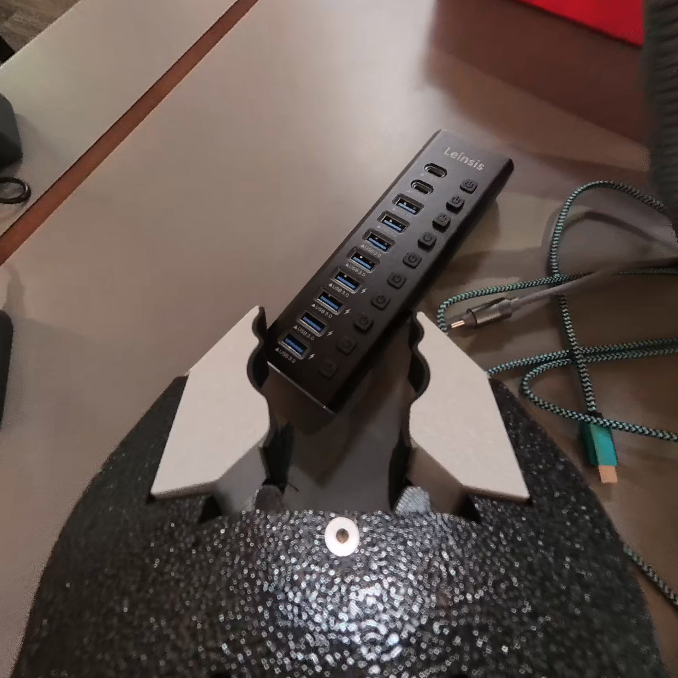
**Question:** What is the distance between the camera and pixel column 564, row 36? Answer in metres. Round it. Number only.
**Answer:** 0.21

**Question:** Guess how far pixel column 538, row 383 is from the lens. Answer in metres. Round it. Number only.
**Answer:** 0.14

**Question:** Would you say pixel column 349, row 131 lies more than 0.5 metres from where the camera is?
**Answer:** no

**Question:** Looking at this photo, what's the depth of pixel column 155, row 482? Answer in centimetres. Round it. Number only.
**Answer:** 6

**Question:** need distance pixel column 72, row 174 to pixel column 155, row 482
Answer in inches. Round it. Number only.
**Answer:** 11

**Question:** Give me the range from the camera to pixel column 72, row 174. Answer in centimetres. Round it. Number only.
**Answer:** 21

